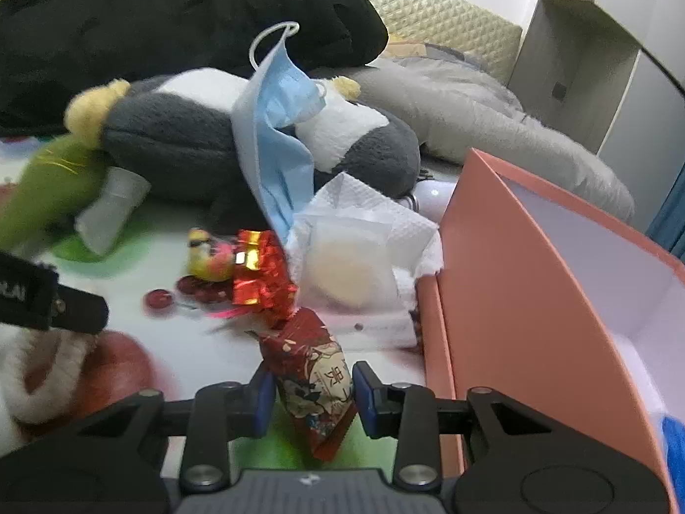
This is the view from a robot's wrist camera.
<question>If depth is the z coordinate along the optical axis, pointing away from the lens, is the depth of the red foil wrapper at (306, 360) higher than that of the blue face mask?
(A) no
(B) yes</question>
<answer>(A)</answer>
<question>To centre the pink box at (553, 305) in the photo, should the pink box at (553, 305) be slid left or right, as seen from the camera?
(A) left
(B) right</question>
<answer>(A)</answer>
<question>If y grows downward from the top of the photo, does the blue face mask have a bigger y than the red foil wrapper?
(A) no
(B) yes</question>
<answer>(A)</answer>
